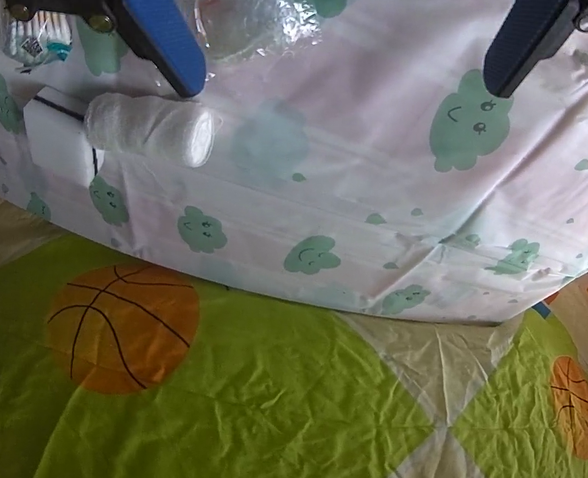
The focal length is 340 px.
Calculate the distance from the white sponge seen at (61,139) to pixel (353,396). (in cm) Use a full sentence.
The vector from the white sponge seen at (61,139) to pixel (353,396) has a length of 30.7 centimeters.
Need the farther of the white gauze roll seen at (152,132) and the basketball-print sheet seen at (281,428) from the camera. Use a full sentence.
Comparing how far the white gauze roll seen at (152,132) and the basketball-print sheet seen at (281,428) are from the camera, the farther is the basketball-print sheet.
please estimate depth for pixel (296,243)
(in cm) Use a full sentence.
The estimated depth of pixel (296,243) from the camera is 27.6 centimeters.
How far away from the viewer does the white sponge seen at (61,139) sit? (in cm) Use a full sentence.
From the viewpoint of this photo, the white sponge seen at (61,139) is 17.3 centimeters away.
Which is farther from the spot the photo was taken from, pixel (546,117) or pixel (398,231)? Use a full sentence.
Looking at pixel (546,117) and pixel (398,231), the one further back is pixel (398,231).
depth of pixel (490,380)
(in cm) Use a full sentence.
The camera is separated from pixel (490,380) by 31.4 centimeters.
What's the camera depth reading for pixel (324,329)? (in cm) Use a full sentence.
The distance between the lens and pixel (324,329) is 32.8 centimeters.
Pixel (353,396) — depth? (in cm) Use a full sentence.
The depth of pixel (353,396) is 28.4 centimeters.
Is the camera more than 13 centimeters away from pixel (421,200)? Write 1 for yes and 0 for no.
1
